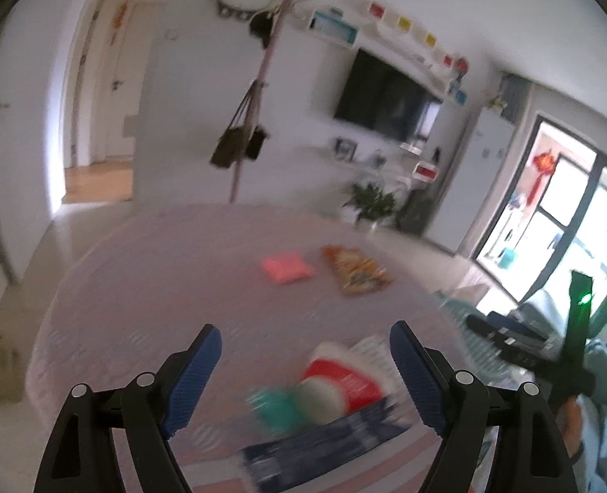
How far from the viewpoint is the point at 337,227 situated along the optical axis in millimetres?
505

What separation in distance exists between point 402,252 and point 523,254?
2349mm

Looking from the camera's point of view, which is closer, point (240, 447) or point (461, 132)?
point (240, 447)

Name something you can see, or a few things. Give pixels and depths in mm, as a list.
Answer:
- dark blue wrapper (318, 451): 125 mm
- red-and-white packet (343, 381): 197 mm

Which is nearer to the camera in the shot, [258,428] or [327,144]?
[258,428]

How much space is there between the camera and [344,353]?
0.790 ft

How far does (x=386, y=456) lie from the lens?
0.544 feet

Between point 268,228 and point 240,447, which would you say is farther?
point 268,228

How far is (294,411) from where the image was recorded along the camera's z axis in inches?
6.75

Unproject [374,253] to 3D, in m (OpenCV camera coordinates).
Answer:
(0.131, 0.012, 0.466)

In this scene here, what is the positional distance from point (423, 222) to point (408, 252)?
25.08 inches

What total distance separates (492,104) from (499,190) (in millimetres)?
1006

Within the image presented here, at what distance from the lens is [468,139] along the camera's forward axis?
6.970 feet

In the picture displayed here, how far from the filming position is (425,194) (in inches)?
100.79

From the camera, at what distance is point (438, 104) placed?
1.924m

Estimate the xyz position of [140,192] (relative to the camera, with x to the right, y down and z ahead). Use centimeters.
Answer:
(-112.7, -39.1, 150.8)

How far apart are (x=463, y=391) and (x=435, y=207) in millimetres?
2919

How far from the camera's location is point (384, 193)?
2376 millimetres
